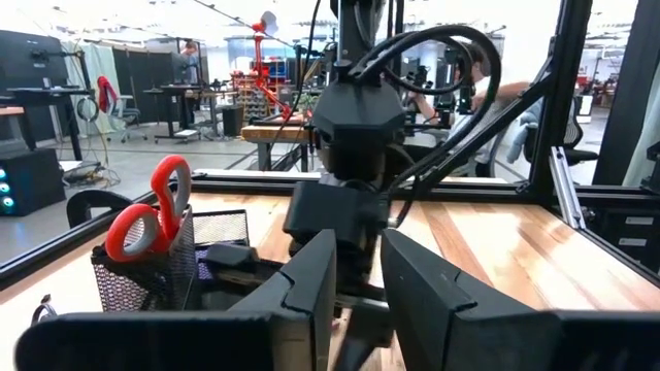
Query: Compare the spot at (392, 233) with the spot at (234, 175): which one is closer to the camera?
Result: Looks like the spot at (392, 233).
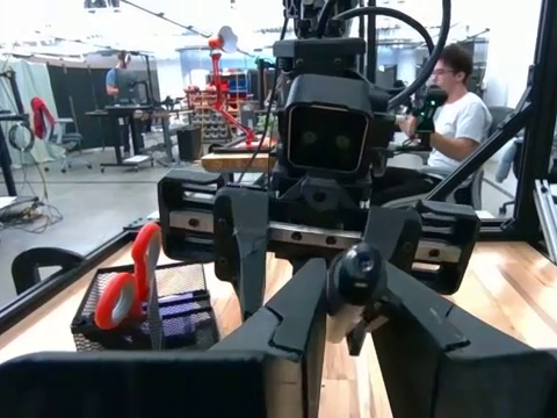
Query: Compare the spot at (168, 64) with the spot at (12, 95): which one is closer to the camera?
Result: Looks like the spot at (12, 95).
